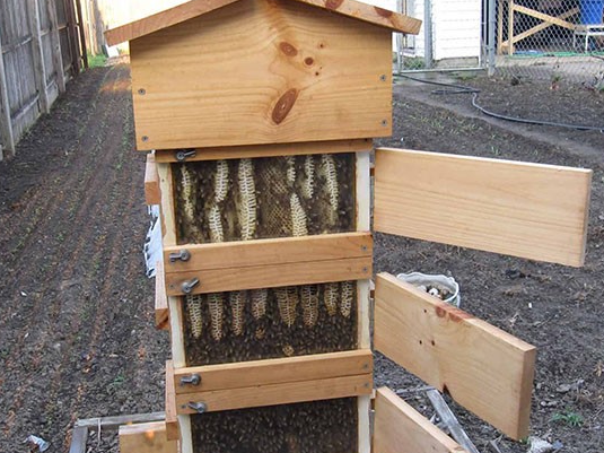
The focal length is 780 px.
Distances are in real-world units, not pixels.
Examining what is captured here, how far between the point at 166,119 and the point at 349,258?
59 cm

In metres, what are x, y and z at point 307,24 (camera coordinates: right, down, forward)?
(0.01, -0.49, 1.87)

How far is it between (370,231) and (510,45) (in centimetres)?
1515

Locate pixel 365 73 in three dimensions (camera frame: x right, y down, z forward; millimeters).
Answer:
(157, -378, 1928)

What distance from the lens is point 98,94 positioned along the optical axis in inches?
573

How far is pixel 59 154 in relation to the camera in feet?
30.1

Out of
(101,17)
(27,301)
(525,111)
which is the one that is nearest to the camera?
(27,301)

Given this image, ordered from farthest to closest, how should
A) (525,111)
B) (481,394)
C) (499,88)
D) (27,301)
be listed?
(499,88) > (525,111) > (27,301) > (481,394)

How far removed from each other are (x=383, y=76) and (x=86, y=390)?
2.43 metres

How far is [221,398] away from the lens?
2.09m

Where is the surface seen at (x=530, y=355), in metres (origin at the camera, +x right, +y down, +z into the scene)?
(0.46, 0.26, 1.57)

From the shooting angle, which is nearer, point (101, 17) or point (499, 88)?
point (499, 88)

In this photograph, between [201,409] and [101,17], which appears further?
[101,17]

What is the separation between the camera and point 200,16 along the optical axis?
180 cm

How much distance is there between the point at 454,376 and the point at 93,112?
37.2 ft

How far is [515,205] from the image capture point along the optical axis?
1.75 meters

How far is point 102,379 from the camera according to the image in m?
3.80

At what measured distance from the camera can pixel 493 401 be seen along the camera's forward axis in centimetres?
168

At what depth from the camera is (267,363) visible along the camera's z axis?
2.07 m

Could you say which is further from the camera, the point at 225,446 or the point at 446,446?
the point at 225,446

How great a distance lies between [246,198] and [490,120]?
8.39 metres

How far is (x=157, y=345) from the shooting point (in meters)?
4.13

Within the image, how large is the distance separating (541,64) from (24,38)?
9.41m
